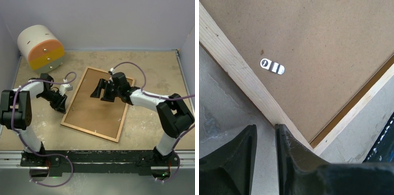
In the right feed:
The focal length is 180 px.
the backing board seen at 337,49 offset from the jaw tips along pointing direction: 3 inches
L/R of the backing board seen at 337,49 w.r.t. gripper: right
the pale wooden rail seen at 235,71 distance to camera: 5 inches
